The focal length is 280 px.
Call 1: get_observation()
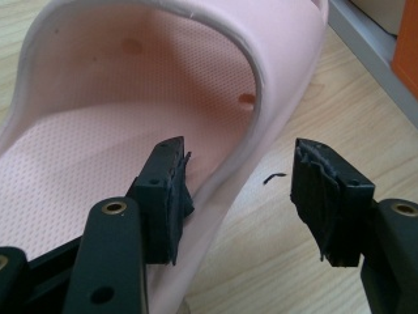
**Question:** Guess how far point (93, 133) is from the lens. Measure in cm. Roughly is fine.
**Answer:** Its depth is about 13 centimeters.

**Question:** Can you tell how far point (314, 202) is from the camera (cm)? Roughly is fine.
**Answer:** Depth: 9 centimeters.

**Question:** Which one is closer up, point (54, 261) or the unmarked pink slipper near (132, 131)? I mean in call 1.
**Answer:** Point (54, 261) is the nearer one.

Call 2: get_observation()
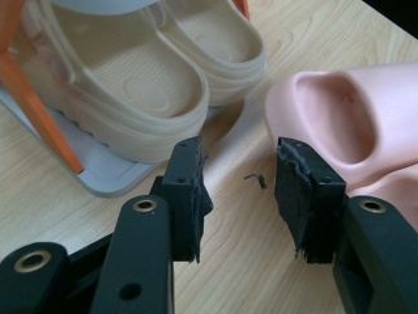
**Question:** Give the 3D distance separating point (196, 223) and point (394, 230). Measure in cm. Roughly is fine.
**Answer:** Just about 5 centimeters.

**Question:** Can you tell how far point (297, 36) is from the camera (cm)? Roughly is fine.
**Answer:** Point (297, 36) sits about 39 centimeters away.

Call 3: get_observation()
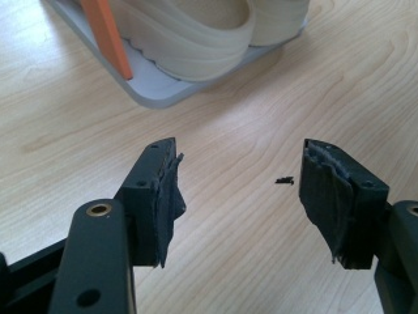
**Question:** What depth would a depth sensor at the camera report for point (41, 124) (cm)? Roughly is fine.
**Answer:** Roughly 21 centimeters.

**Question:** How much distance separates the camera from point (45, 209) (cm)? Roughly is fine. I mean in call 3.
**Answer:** About 18 centimeters.

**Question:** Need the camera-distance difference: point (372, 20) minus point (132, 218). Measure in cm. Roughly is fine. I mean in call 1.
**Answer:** The gap is 13 centimeters.

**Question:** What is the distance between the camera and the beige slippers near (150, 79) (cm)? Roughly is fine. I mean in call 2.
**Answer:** The beige slippers near (150, 79) sits about 23 centimeters away.

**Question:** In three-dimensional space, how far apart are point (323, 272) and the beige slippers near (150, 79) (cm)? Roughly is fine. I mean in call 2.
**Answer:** About 21 centimeters, straight-line.

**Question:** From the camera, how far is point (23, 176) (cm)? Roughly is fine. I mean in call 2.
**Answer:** Depth: 21 centimeters.

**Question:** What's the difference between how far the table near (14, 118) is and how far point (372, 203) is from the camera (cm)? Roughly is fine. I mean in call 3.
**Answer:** 13 centimeters farther.

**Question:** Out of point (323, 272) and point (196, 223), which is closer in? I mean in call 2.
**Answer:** Should be point (196, 223).

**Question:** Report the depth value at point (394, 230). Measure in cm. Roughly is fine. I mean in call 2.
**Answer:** Roughly 6 centimeters from the viewpoint.

